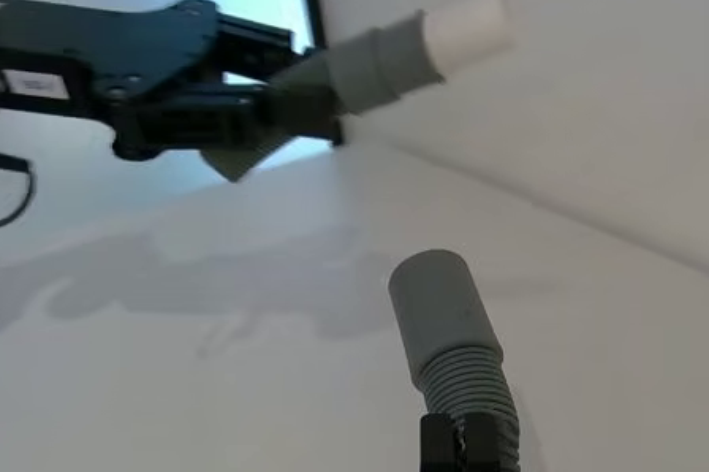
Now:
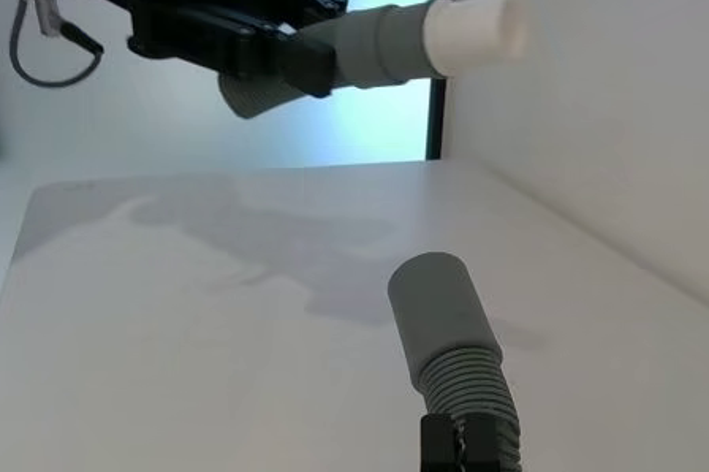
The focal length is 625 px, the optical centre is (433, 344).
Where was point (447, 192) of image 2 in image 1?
[362, 181]
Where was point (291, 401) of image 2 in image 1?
[250, 453]
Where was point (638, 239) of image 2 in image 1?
[562, 191]
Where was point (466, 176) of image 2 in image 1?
[378, 158]
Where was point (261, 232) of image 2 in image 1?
[182, 270]
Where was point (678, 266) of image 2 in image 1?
[606, 211]
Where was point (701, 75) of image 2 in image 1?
[587, 15]
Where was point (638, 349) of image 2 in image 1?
[584, 311]
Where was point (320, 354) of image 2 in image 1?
[269, 393]
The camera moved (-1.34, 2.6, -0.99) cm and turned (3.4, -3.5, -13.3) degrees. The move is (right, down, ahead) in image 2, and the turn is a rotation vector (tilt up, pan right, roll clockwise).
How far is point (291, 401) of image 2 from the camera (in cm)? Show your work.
Same point in image 1: (250, 453)
Lens distortion: small
Without the rotation = (250, 453) rotated by (-3.4, 3.5, 13.3) degrees = (265, 449)
Disparity in y = 449 - 401 = 48 px
Pixels from centre = 449 - 344 = 105 px
Depth = (focal length * move down - pixels from centre * move ahead) / disparity = (625 * 2.6 - 105 * (-0.99)) / 48 = (1625 - (-103.95)) / 48 = 1728.95 / 48 = 36.0 cm
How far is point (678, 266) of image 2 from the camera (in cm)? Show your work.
Same point in image 1: (606, 211)
Lens distortion: small
Without the rotation = (606, 211) rotated by (-3.4, 3.5, 13.3) degrees = (668, 295)
Disparity in y = 295 - 266 = 29 px
Pixels from centre = 295 - 344 = -49 px
Depth = (focal length * move down - pixels from centre * move ahead) / disparity = (625 * 2.6 - (-49) * (-0.99)) / 29 = (1625 - 48.51) / 29 = 1576.49 / 29 = 54.4 cm
